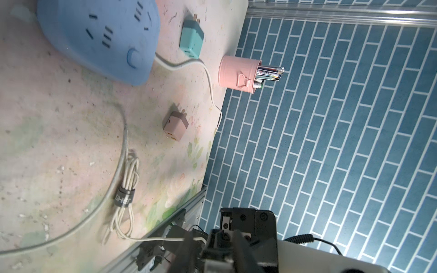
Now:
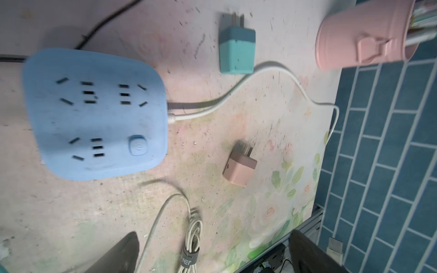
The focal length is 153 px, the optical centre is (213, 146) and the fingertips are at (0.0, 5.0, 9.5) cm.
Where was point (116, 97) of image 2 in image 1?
[133, 8]
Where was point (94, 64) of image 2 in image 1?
out of view
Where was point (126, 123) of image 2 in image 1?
[132, 34]
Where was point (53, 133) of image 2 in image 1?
out of view
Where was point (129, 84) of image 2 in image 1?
[143, 6]
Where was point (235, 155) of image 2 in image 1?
[175, 114]
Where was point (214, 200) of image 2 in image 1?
[153, 150]
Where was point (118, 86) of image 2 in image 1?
[137, 2]
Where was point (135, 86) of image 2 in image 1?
[146, 11]
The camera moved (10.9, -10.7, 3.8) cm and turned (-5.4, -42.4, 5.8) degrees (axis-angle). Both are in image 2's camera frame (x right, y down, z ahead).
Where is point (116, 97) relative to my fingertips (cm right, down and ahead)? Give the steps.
In image 1: (133, 8)
Lens distortion: small
Without the rotation = (133, 8) rotated by (5.4, 42.4, -5.8) degrees = (238, 2)
Parallax in x = 238 - 116 = 122 px
Pixels from centre = 238 - 213 = 25 px
Depth = (focal length × move right - pixels from centre × move ahead) / parallax = (153 × 10.9 - 25 × 3.8) / 122 = (1667.7 - 95) / 122 = 1572.7 / 122 = 12.9 cm
Right of the camera ≈ -8.2 cm
Down from the camera ≈ -3.9 cm
From the fingertips = (right, down, depth) - fingertips = (-8.2, -3.9, 12.9) - (0.0, 5.0, 9.5) = (-8.2, -8.9, 3.4) cm
Between the fingers? no
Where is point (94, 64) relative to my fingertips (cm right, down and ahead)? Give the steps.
In image 1: out of view, so can't triangulate
Depth ≈ 11.6 cm
Right of the camera ≈ -9.0 cm
Down from the camera ≈ -5.8 cm
From the fingertips = (right, down, depth) - fingertips = (-9.0, -5.8, 11.6) - (0.0, 5.0, 9.5) = (-9.0, -10.8, 2.1) cm
Between the fingers? no
